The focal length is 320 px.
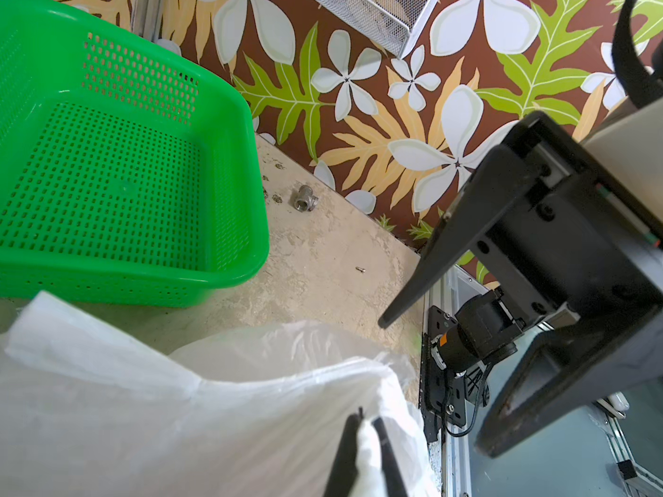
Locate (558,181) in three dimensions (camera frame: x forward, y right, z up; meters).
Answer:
(0.124, 0.096, 0.027)

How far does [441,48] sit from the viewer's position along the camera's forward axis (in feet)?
1.81

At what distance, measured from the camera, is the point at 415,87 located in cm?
59.6

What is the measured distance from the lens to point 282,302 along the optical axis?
436 mm

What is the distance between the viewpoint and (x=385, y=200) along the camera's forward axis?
0.74 m

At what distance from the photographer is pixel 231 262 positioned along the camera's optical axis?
373 millimetres

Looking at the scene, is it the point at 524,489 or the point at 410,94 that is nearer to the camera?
the point at 524,489

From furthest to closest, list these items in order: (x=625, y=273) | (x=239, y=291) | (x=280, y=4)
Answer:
1. (x=280, y=4)
2. (x=239, y=291)
3. (x=625, y=273)

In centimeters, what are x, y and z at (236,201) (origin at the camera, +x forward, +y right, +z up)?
(41.4, -11.5, 5.5)

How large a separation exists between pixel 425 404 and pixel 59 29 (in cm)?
65.3

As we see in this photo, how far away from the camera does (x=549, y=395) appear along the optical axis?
10.3 cm

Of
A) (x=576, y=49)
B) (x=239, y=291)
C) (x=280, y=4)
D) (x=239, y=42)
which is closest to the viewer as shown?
(x=239, y=291)

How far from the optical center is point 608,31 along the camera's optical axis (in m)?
0.46

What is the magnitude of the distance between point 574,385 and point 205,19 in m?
0.80

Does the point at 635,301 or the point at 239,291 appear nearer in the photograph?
the point at 635,301

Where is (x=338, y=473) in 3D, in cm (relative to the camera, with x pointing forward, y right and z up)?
(6.0, 0.2, -4.0)

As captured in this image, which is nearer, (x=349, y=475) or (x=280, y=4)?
(x=349, y=475)

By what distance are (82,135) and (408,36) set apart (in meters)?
0.46

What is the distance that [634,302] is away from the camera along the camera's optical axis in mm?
107

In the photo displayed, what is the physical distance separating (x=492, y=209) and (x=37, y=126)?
1.700 ft

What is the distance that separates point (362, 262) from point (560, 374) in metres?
0.47

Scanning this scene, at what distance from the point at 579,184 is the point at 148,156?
20.01 inches

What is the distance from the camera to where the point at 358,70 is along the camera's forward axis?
614mm
